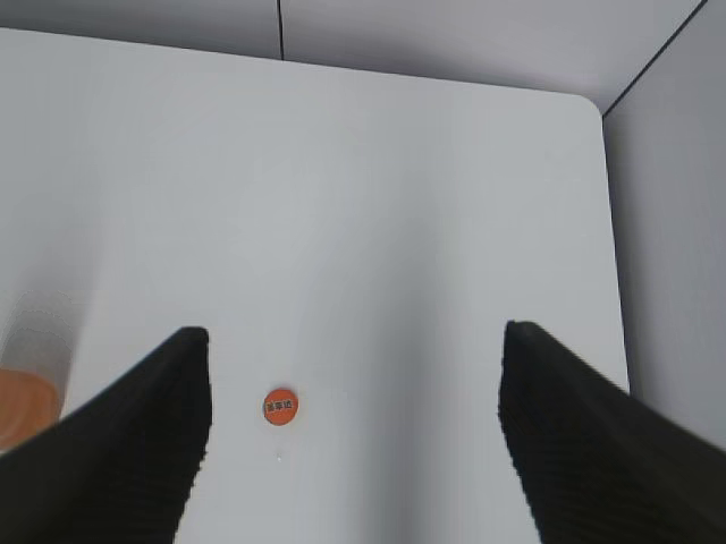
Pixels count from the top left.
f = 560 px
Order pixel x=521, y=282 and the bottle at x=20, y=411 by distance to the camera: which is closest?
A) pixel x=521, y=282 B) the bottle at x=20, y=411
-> B) the bottle at x=20, y=411
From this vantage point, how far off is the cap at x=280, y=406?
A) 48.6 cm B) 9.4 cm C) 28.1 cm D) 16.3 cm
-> A) 48.6 cm
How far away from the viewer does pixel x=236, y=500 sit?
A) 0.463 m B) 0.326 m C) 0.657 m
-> A) 0.463 m
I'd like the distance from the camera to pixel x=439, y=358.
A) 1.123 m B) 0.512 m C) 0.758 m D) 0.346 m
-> B) 0.512 m
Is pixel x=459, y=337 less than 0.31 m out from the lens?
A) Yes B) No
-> B) No
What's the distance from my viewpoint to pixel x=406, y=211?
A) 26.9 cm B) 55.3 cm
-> B) 55.3 cm
